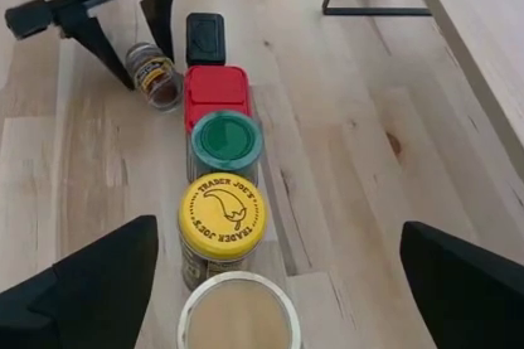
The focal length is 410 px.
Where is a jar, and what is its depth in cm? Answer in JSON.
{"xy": [150, 67], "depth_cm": 36.3}
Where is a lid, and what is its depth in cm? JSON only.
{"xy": [223, 208], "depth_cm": 22.2}
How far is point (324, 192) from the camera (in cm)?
36.0
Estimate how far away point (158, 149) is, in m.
0.365
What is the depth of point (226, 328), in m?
0.192
